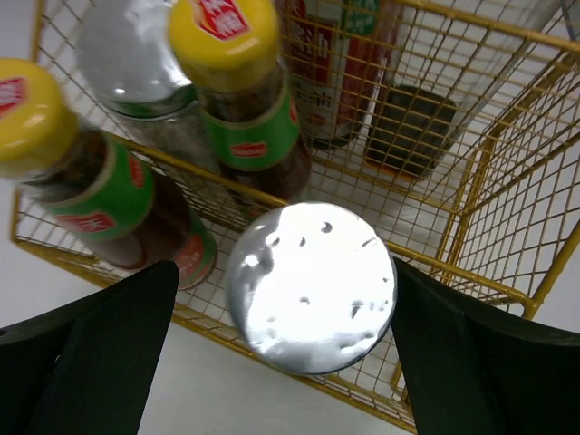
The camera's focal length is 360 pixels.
Give me the depth of point 60,194. -> Maybe 4.5in.
What's the distance between point 289,160 and point 26,199? -> 12.0in or so.
Has point 289,160 got more than 4.7in of space between it and the camera? Reply YES or NO. -> YES.
Is point 67,240 set back farther from the camera than point 274,80? Reply YES or NO. -> YES.
What's the depth to point 26,199? -> Roughly 13.1in.
